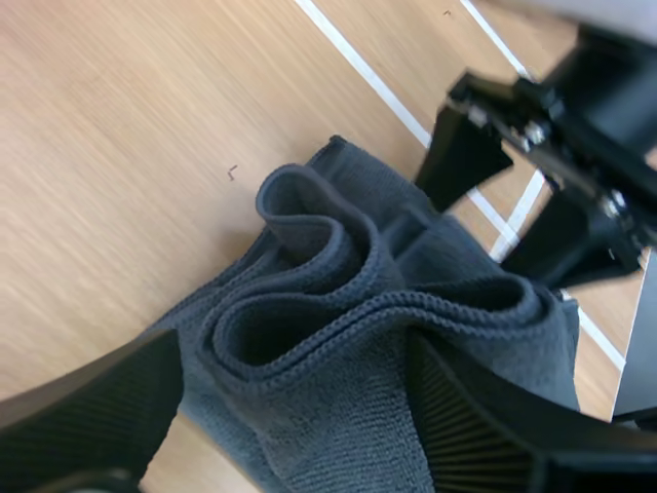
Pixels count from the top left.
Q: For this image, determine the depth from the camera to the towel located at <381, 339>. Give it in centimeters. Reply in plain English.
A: The depth of the towel located at <381, 339> is 11.5 centimeters.
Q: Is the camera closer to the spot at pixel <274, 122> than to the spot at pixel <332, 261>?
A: No
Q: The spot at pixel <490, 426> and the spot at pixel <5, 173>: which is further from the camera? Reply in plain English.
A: Checking the spot at pixel <490, 426> against the spot at pixel <5, 173>, the farther from the camera turns out to be the spot at pixel <5, 173>.
